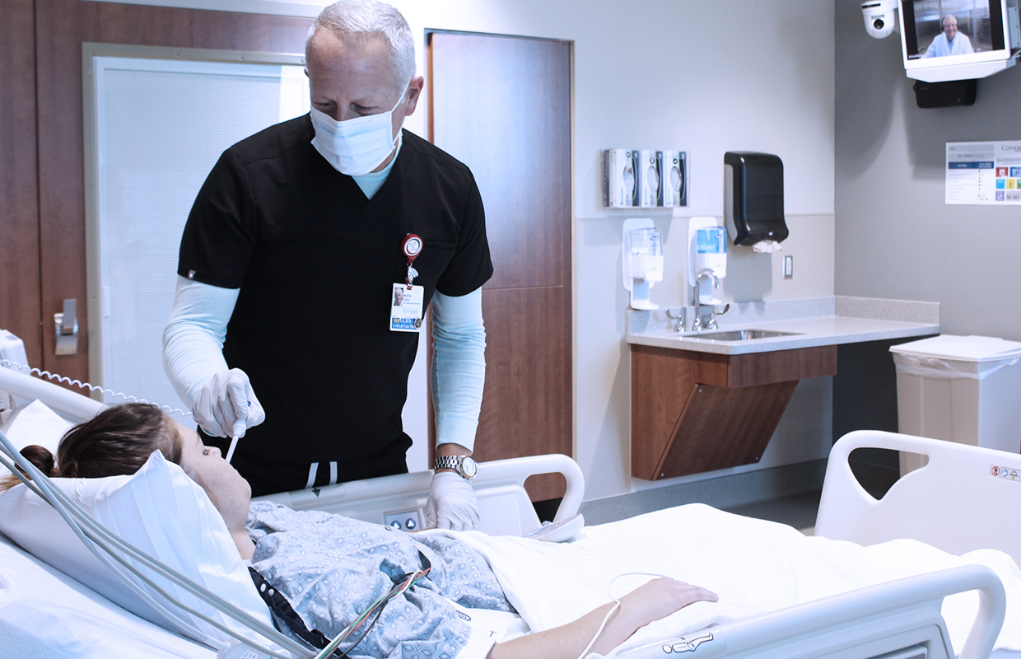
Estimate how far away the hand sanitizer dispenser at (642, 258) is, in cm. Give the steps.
Edges: (642, 218), (642, 309)
Real size ≈ 40.3 cm
Apparent size = 309 − 218 = 91 px
Focal length ≈ 920 px
Distance from the camera = focal length × real size ÷ apparent size = 920 × 40.3 ÷ 91 = 407.4 cm
